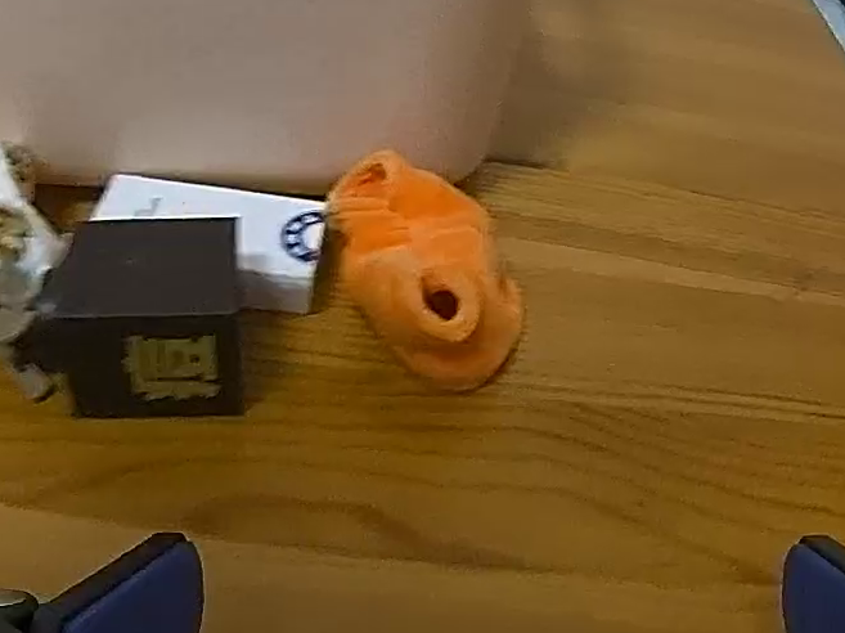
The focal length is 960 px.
A grasp on the orange cloth requires a jaw opening of about 3.8 cm.
